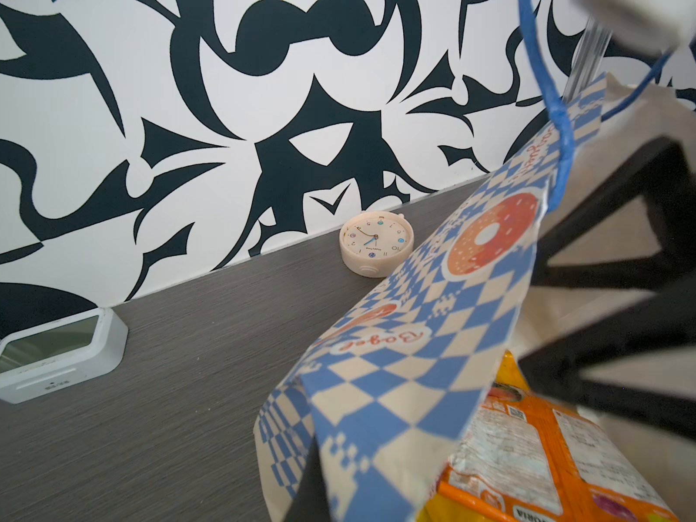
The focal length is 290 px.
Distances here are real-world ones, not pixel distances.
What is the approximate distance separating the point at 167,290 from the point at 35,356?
0.167 m

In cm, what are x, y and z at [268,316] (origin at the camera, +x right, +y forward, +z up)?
(-11.7, 43.0, -7.6)

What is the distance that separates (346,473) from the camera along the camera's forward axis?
6.7cm

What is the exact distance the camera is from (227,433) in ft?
1.059

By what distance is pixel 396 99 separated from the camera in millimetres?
519

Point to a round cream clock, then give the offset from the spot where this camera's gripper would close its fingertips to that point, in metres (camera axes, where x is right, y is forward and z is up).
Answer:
(376, 242), offset (0.052, 0.391, 0.078)

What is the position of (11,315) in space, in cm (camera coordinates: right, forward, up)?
(-52.6, 44.1, -7.9)

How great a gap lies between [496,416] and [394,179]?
47.0 centimetres

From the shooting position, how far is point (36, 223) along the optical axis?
392 mm

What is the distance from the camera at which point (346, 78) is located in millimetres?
464

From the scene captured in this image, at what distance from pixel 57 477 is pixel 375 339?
41.3 centimetres

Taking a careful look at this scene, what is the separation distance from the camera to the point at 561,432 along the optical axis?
208 mm

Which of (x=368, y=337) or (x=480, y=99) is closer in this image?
(x=368, y=337)

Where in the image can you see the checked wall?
(431,316)

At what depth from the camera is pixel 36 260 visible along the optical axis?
16.39 inches

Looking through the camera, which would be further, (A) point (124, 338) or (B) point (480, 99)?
(B) point (480, 99)

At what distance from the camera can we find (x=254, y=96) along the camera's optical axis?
0.422 m

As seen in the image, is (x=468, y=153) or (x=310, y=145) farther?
(x=468, y=153)

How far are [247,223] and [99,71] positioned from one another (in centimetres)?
26.8
